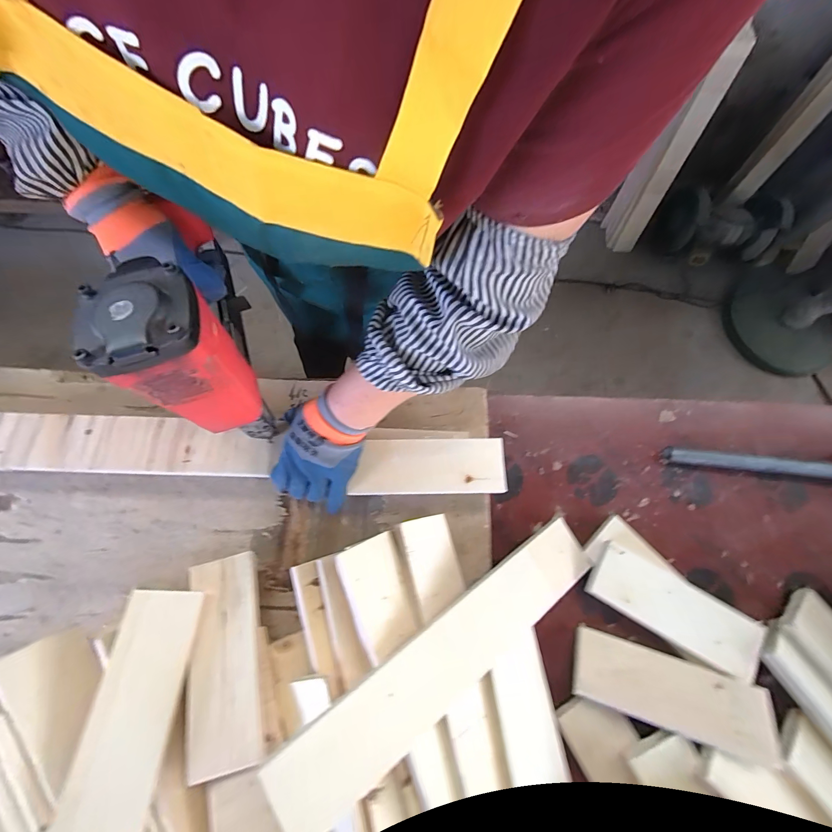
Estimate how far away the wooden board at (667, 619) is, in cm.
44.0
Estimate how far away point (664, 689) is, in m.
0.410
